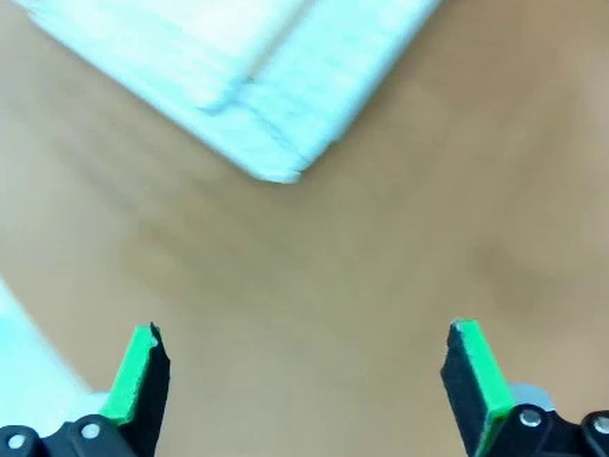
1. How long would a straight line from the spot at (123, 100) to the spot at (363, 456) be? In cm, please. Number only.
41.4
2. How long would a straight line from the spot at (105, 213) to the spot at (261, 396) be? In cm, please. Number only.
23.8
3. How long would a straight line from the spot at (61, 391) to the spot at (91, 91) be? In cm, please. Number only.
36.5
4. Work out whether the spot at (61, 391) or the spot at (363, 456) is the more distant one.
spot at (61, 391)
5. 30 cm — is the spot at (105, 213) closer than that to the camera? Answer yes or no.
No.
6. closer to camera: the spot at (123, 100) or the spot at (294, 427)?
spot at (294, 427)
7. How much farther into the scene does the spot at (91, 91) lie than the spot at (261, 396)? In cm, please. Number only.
10.8
